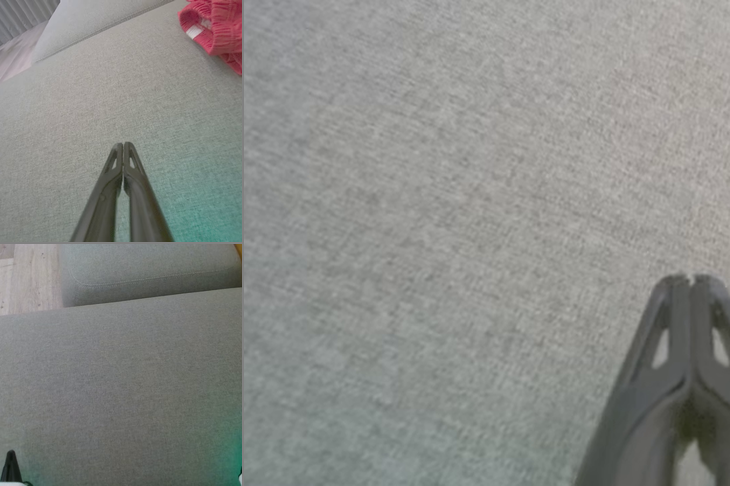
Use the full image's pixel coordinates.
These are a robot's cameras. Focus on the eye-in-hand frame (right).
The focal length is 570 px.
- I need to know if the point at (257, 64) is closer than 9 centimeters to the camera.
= No.
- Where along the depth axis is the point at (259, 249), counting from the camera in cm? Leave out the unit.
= 13.3
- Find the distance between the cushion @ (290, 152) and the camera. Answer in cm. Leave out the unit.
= 14.6
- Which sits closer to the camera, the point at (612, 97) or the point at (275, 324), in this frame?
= point at (275, 324)
